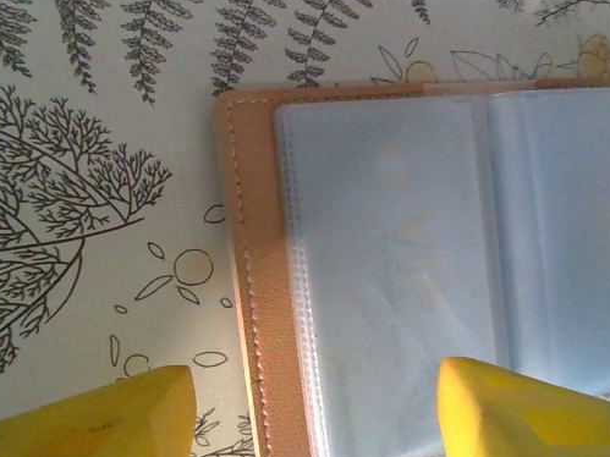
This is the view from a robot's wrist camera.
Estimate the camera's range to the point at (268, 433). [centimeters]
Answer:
11.6 cm.
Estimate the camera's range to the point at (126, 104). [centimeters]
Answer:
10.7 cm.
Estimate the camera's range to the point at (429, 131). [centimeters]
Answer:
12.3 cm.
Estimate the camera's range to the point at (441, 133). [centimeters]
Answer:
12.5 cm.
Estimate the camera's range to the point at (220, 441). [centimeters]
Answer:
11.7 cm.
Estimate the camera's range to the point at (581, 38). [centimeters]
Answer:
15.6 cm.
